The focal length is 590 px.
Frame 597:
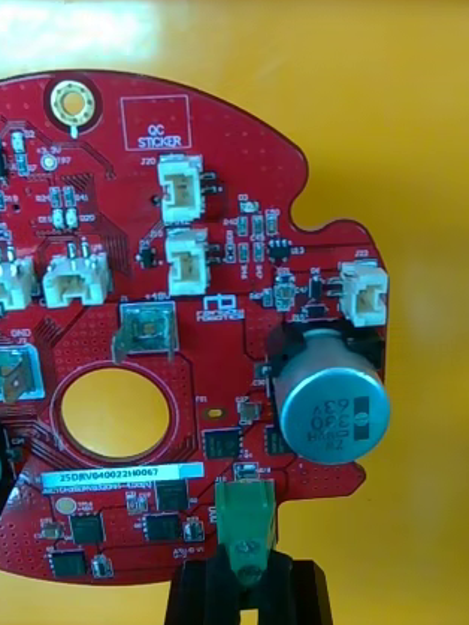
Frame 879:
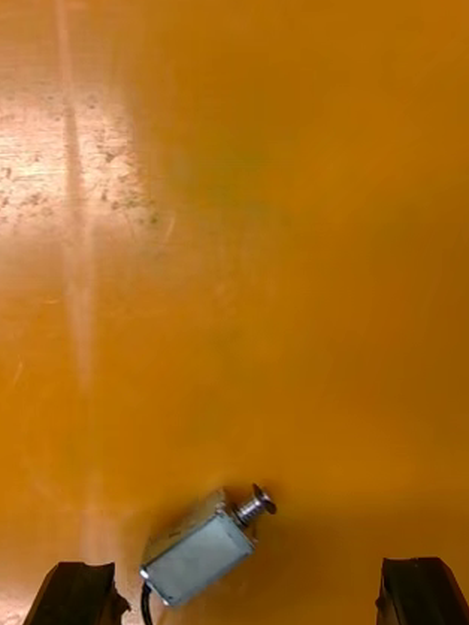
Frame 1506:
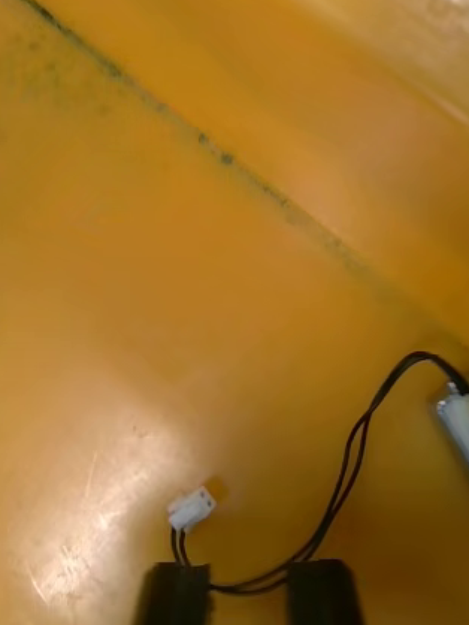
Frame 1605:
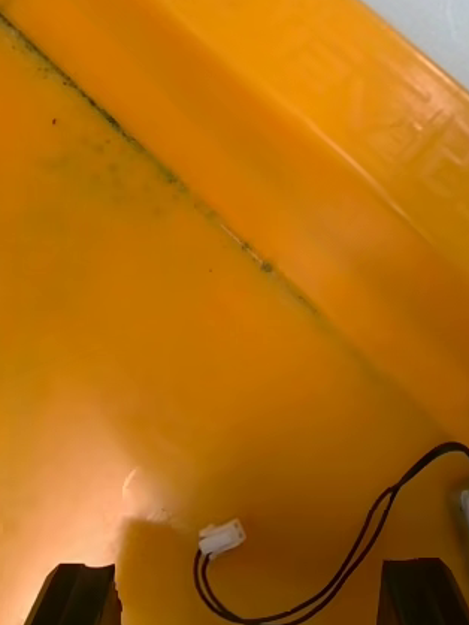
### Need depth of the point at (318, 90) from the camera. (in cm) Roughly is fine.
approximately 6 centimeters

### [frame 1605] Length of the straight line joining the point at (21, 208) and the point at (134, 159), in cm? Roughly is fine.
approximately 3 centimeters

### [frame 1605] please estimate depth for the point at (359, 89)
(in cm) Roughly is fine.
approximately 6 centimeters

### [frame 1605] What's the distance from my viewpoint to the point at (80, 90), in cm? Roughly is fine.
approximately 13 centimeters

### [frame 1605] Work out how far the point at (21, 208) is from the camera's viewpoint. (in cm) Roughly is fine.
approximately 13 centimeters

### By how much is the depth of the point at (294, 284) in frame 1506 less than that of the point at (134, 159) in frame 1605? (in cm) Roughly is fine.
2 centimeters

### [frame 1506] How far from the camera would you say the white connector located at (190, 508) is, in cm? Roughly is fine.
approximately 11 centimeters

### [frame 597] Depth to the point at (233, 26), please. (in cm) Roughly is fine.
approximately 15 centimeters

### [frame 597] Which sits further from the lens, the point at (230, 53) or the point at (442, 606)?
the point at (442, 606)

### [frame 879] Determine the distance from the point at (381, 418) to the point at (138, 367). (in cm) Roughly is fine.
approximately 5 centimeters

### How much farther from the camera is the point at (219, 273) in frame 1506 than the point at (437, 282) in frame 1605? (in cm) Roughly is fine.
5 centimeters

